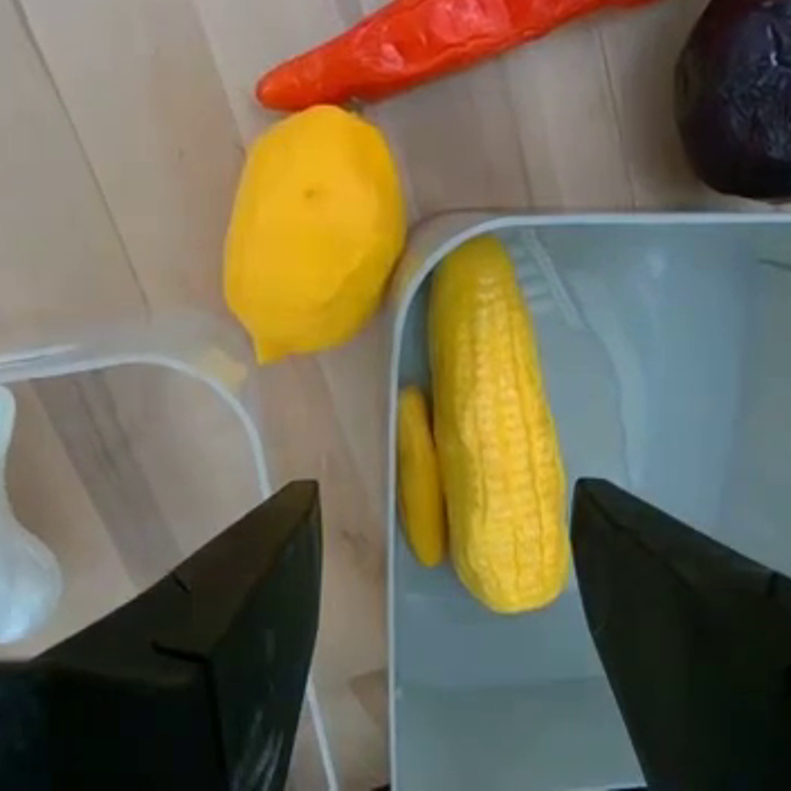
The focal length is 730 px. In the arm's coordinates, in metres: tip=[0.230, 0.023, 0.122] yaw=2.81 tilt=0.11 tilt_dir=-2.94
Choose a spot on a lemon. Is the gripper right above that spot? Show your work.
Lemon: at (311, 230)
Going straight down, the gripper lands at: (375, 329)
Offset right in the image ≈ -0.019 m
Offset up in the image ≈ 0.035 m
Image right, in the arm's axes = (cos(yaw), sin(yaw)) = (cos(2.81), sin(2.81)) = (-0.946, 0.326)
Image up, in the arm's axes = (-sin(yaw), cos(yaw)) = (-0.326, -0.946)
Move = offset right × image right + offset up × image up = -0.019 × (-0.946, 0.326) + 0.035 × (-0.326, -0.946) = (0.007, -0.039) m
New position = tip + move = (0.230, 0.023) + (0.007, -0.039) = (0.237, -0.016) m
Distance to move = √(0.007² + (-0.039)²) = 0.040 m
Lined up (within 0.02 m)? 0.040 ≥ 0.02, so no
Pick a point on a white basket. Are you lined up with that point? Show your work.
White basket: at (778, 387)
Going straight down, the gripper lands at: (375, 329)
Offset right in the image ≈ 0.126 m
Offset up in the image ≈ -0.017 m
Image right, in the arm's axes = (cos(yaw), sin(yaw)) = (cos(2.81), sin(2.81)) = (-0.946, 0.326)
Image up, in the arm's axes = (-sin(yaw), cos(yaw)) = (-0.326, -0.946)
Move = offset right × image right + offset up × image up = 0.126 × (-0.946, 0.326) + (-0.017) × (-0.326, -0.946) = (-0.114, 0.057) m
New position = tip + move = (0.230, 0.023) + (-0.114, 0.057) = (0.116, 0.080) m
Distance to move = √((-0.114)² + 0.057²) = 0.127 m
Lined up (within 0.02 m)? 0.127 ≥ 0.02, so no
